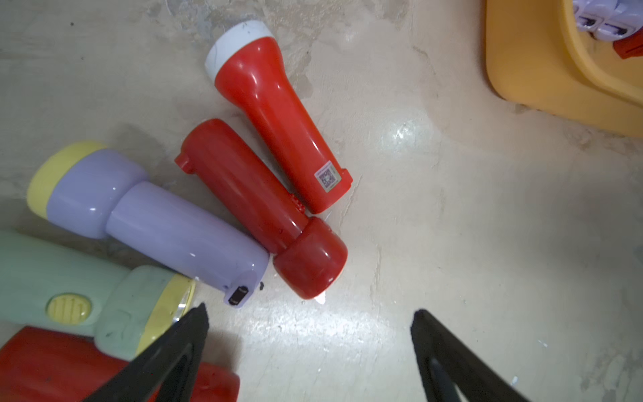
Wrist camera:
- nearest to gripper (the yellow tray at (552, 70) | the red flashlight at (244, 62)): The red flashlight.
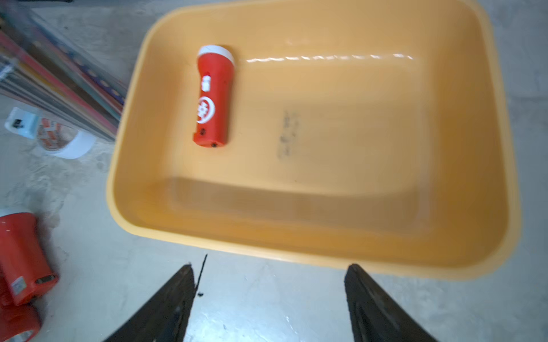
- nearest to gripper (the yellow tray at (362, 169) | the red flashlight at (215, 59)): The yellow tray.
